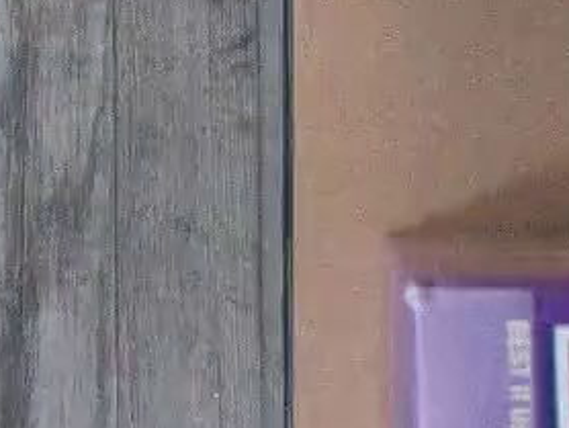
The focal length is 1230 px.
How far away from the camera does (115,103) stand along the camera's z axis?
1.327 feet

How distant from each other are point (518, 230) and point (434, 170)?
0.090 feet

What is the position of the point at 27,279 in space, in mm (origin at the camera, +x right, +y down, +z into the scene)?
(-84, 21, 406)

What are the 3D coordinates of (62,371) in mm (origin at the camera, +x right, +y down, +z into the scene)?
(-72, 51, 406)

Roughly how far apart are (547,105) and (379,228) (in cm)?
5.5

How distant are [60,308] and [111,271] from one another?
2.1 centimetres

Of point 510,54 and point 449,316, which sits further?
point 510,54

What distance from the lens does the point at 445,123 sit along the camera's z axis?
0.33 metres

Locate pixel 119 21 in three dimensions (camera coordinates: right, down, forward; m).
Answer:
(-0.054, -0.063, 0.404)

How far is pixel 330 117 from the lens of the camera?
0.33 m

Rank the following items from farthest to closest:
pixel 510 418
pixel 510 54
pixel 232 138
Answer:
pixel 232 138
pixel 510 54
pixel 510 418

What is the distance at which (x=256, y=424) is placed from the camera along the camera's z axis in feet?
1.32

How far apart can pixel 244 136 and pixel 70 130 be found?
57 mm

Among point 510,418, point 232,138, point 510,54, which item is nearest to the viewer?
point 510,418

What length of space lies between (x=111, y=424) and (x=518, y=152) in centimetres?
16.6

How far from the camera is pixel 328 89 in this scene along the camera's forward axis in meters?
0.33

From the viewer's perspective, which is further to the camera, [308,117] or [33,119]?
[33,119]

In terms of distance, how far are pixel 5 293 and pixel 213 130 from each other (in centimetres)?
8.7

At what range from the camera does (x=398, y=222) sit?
12.97 inches

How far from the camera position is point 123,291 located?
405 mm

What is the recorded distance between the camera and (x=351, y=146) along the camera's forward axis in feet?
1.08

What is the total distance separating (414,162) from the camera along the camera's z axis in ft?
1.08

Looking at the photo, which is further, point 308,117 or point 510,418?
point 308,117
